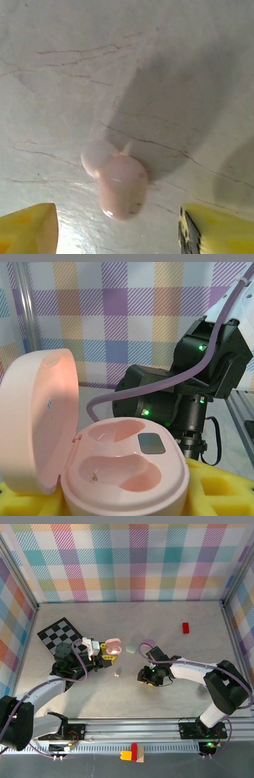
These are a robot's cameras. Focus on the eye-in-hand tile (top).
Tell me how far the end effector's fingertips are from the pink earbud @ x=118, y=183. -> Approximately 1.1 centimeters
